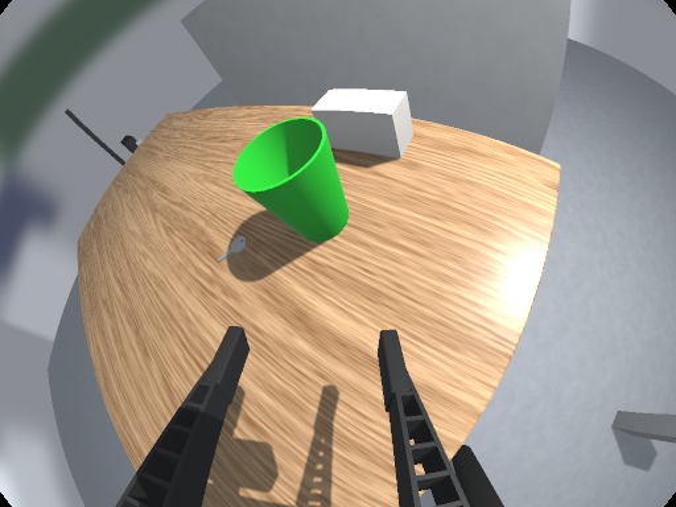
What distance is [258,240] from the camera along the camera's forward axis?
0.302 meters

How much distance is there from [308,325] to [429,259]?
129 millimetres

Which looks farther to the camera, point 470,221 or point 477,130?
point 477,130

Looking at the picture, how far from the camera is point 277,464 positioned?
0.596 ft

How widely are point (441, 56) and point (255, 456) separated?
2.532 ft

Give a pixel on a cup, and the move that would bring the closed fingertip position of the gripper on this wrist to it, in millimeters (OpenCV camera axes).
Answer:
(303, 192), offset (-13, -91, 65)

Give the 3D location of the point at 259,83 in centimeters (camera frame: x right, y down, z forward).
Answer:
(-33.1, -71.4, 88.5)

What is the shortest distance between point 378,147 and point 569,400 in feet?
4.079

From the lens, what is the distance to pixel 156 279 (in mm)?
347

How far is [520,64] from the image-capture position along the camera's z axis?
0.332 metres

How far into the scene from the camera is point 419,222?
0.245 meters

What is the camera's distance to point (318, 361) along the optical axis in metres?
0.218

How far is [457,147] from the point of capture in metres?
0.269

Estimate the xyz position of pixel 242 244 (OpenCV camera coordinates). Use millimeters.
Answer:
(-119, -11, 304)

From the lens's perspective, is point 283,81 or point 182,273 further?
point 283,81

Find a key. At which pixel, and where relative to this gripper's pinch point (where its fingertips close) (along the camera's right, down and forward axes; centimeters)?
[235, 247], offset (-11.5, -5.2, 18.3)

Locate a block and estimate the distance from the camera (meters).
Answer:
(366,120), 0.256 meters

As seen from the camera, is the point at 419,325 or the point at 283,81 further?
the point at 283,81

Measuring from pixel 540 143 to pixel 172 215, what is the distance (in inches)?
33.15

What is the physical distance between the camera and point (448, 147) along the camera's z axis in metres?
0.273
